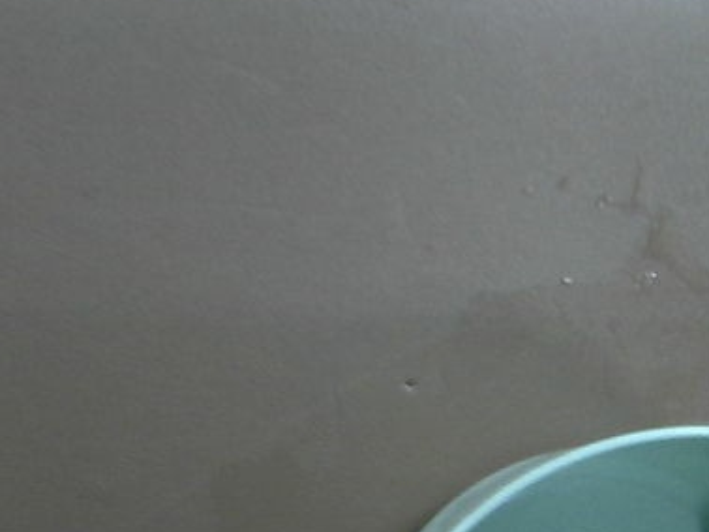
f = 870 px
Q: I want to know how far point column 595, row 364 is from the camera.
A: approx. 19.2 centimeters
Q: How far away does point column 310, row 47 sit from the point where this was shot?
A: approx. 18.7 centimeters
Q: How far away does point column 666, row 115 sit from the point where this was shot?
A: approx. 19.8 centimeters
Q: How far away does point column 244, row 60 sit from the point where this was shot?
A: approx. 18.5 centimeters
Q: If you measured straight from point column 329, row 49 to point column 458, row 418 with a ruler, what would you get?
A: approx. 8.4 centimeters
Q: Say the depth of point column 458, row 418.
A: approx. 18.6 centimeters
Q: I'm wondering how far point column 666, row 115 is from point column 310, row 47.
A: approx. 8.0 centimeters
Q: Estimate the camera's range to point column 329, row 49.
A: approx. 18.8 centimeters
